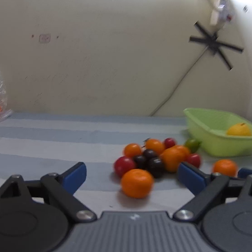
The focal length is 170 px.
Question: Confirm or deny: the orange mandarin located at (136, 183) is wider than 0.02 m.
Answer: yes

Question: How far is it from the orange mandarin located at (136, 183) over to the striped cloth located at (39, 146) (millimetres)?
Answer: about 203 mm

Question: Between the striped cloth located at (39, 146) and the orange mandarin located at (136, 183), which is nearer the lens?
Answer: the orange mandarin

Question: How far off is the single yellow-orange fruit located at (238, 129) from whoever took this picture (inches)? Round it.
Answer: about 12 in

